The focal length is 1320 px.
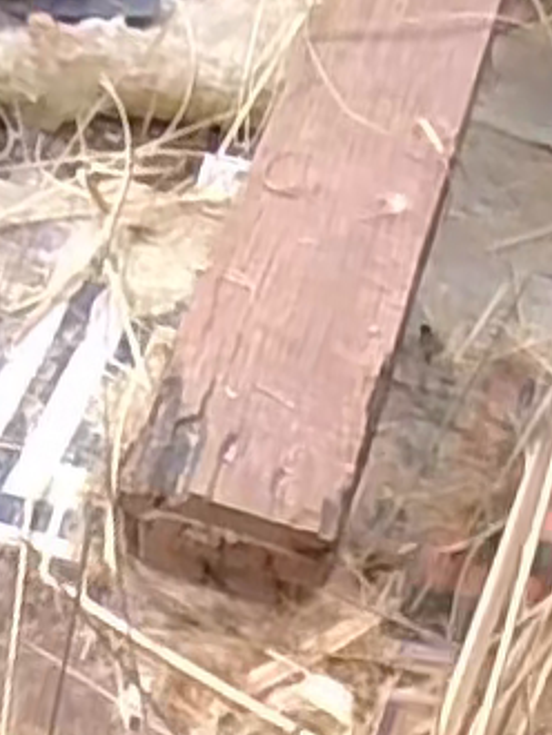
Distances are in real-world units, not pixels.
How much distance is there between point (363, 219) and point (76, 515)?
22.2cm

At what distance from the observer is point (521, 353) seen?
788 mm

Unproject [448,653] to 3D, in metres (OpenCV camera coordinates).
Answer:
(0.086, 0.143, 0.660)

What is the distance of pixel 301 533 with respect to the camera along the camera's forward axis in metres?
0.59

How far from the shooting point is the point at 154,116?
899 millimetres

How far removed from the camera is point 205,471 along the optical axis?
604mm

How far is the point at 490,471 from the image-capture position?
0.73 m

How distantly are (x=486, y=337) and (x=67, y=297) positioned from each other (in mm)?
257

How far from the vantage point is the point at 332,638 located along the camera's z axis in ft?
2.17

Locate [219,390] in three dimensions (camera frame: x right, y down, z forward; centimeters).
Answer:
(-2.7, 1.1, 62.2)

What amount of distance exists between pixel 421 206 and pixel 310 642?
236mm

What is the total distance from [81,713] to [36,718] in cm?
2.2

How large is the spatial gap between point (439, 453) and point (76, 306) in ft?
0.78

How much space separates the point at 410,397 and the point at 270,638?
0.563ft

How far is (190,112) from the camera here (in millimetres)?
865

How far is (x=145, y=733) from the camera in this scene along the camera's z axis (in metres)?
0.66

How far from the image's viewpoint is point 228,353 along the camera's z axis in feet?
2.09

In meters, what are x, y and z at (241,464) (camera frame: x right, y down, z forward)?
(-0.016, 0.044, 0.604)
